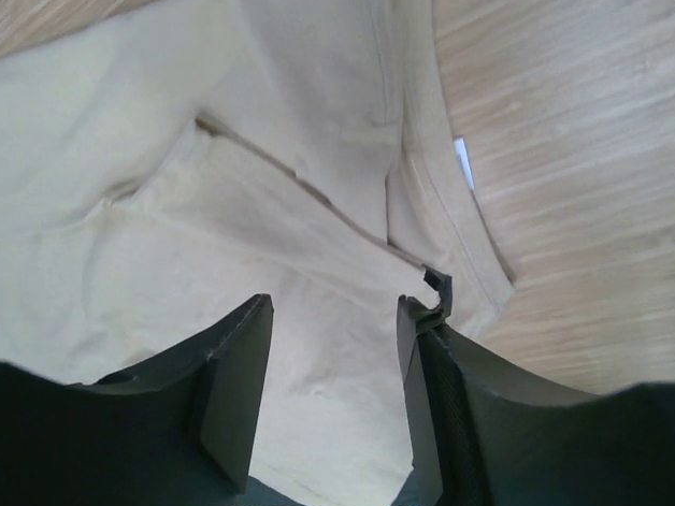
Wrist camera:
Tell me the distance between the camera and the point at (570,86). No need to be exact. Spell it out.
Twenty centimetres.
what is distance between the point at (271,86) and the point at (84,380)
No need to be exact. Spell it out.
Thirty-seven centimetres.
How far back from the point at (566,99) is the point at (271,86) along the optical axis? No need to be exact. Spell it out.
Three centimetres.
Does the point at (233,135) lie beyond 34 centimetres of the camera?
No.
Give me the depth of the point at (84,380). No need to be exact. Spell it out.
Forty-three centimetres.
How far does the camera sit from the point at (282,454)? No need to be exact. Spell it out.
Forty-one centimetres.
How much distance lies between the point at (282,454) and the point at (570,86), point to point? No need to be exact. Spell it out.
Thirty-eight centimetres.
